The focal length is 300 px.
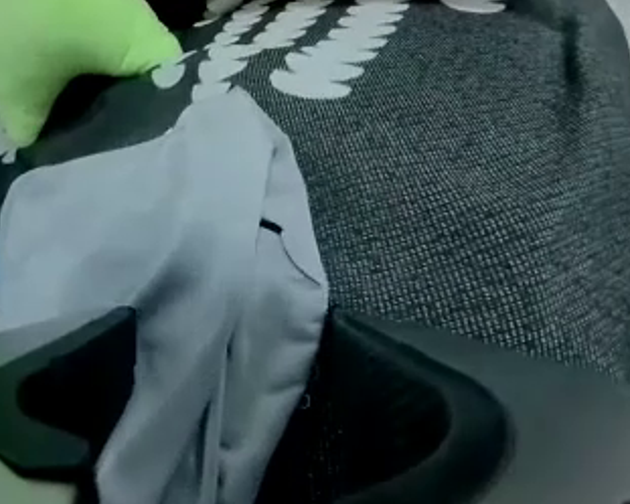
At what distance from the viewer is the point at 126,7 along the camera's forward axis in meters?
0.167

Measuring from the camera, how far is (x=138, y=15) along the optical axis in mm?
178

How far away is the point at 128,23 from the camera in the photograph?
0.574ft

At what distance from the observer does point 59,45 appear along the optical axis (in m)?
0.154

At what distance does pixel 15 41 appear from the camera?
13.2 centimetres

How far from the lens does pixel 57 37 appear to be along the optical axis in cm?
14.8

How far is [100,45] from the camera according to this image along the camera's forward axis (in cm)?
17.2

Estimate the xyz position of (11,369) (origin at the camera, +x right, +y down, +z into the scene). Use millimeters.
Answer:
(-54, 27, 41)

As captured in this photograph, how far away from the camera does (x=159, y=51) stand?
200 millimetres

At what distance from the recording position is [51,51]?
0.506 feet
